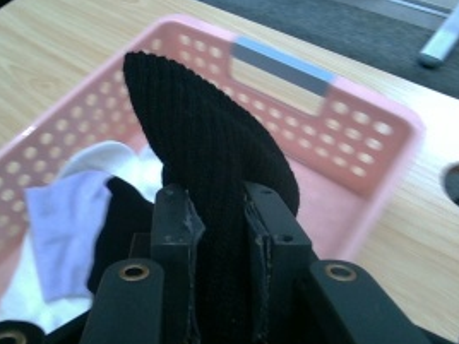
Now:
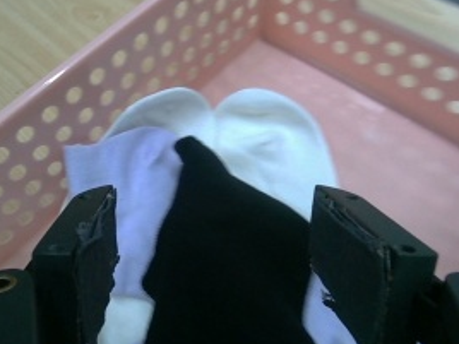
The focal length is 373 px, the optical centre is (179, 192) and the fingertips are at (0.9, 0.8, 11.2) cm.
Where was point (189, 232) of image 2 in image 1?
[116, 243]
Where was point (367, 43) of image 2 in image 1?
[242, 102]
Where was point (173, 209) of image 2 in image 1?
[105, 229]
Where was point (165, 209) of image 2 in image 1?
[100, 229]
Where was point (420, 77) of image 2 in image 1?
[278, 124]
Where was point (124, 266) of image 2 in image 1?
[73, 274]
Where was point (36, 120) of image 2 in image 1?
[3, 171]
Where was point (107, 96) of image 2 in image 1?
[55, 151]
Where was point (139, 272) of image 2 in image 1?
[84, 277]
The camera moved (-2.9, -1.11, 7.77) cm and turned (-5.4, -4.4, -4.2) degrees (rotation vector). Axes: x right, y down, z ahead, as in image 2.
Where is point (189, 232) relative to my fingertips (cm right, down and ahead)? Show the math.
Same point in image 1: (116, 243)
Lens distortion: small
With the camera's turn undone = (116, 243) rotated by (5.4, 4.4, 4.2) degrees = (143, 204)
Shift in x = 143 - 189 = -46 px
Pixels from centre = 143 - 179 = -36 px
Depth = (focal length × move right - pixels from centre × move ahead) / shift = (373 × (-2.9) - (-36) × 7.77) / (-46) = (-1081.7 - (-279.72)) / (-46) = -801.98 / (-46) = 17.4 cm
Right of the camera = (x - centre x) × depth / focal length = (189 - 179) × 17.4 / 373 = 0.5 cm
Down from the camera = (y - centre y) × depth / focal length = (232 - 192) × 17.4 / 373 = 1.9 cm
From the fingertips = (right, down, depth) - fingertips = (0.5, 1.9, 17.4) - (0.9, 0.8, 11.2) = (-0.4, 1.1, 6.2) cm
Is that point where the fingertips would close? no
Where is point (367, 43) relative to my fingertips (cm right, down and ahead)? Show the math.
Same point in image 1: (242, 102)
Lens distortion: small
With the camera's turn undone = (242, 102) rotated by (5.4, 4.4, 4.2) degrees = (282, 68)
Shift in x = 282 - 367 = -85 px
Pixels from centre = 282 - 179 = 103 px
Depth = (focal length × move right - pixels from centre × move ahead) / shift = (373 × (-2.9) - 103 × 7.77) / (-85) = (-1081.7 - 800.31) / (-85) = -1882.01 / (-85) = 22.1 cm
Right of the camera = (x - centre x) × depth / focal length = (367 - 179) × 22.1 / 373 = 11.1 cm
Down from the camera = (y - centre y) × depth / focal length = (43 - 192) × 22.1 / 373 = -8.8 cm
From the fingertips = (right, down, depth) - fingertips = (11.1, -8.8, 22.1) - (0.9, 0.8, 11.2) = (10.2, -9.6, 10.9) cm
Is that point where the fingertips would close? no
